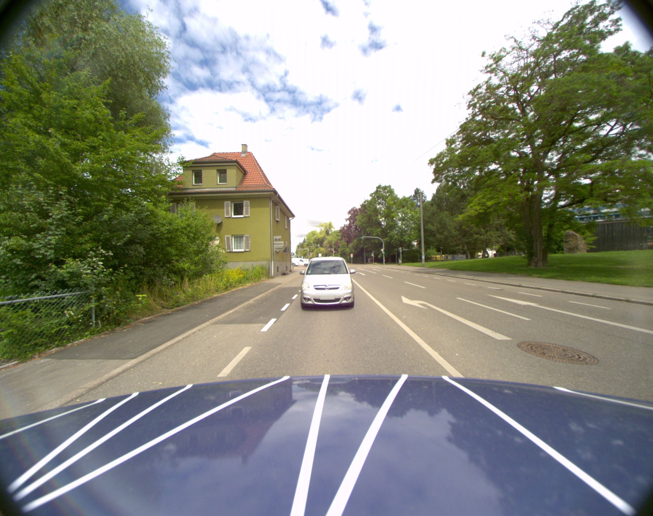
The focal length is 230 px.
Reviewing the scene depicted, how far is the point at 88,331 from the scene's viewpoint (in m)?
4.60

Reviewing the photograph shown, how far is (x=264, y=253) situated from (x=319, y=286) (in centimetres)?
1272

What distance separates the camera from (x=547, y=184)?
1386 centimetres

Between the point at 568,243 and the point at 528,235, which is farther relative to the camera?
the point at 568,243

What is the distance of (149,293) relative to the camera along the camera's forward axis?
7.58 meters

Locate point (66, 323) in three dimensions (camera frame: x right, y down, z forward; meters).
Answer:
(-5.10, 1.23, 4.48)

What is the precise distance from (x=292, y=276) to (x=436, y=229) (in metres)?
33.2

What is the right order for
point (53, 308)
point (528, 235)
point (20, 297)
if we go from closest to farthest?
point (20, 297), point (53, 308), point (528, 235)

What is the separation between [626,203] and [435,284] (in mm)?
9321

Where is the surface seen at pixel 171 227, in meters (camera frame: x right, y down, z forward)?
(-5.75, -1.21, 8.45)

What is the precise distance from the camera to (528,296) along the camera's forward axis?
9123mm

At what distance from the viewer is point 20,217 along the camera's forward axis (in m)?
4.16

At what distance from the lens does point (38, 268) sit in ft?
14.3

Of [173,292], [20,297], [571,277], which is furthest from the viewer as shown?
[571,277]

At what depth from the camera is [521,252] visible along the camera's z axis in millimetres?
18042

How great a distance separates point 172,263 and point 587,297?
1510 centimetres

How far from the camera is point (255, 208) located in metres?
18.4

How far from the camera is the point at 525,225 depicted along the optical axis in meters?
17.9

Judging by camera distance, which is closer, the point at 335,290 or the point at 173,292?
the point at 335,290

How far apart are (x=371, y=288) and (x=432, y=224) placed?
38.9 meters

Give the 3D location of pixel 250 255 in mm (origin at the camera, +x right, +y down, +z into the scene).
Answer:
(-6181, -401, 18367)

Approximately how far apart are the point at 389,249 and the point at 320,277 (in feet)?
175
